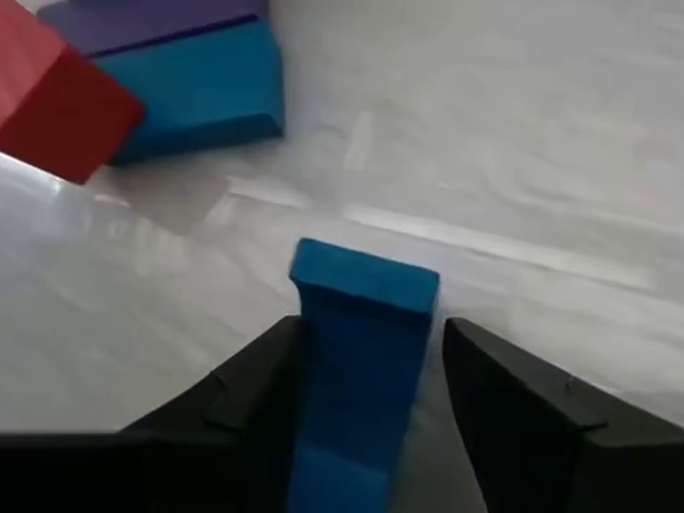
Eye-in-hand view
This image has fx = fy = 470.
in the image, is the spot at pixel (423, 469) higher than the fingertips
No
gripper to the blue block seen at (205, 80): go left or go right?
Left
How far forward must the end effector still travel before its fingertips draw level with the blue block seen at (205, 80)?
About 4.4 centimeters
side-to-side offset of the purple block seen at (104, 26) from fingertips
Left 8.2 centimeters
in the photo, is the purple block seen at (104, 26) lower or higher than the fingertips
Higher
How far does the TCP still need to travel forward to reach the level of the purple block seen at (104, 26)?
About 6.3 centimeters
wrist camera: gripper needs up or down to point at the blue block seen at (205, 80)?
Up
